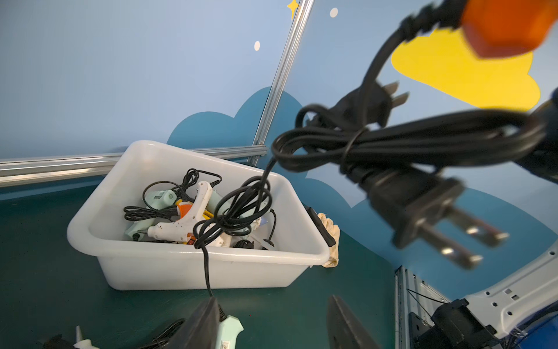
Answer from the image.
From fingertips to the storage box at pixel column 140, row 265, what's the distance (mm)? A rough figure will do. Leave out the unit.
230
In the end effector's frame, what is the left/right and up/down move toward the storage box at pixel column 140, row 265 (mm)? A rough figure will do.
left: 170 and down: 104
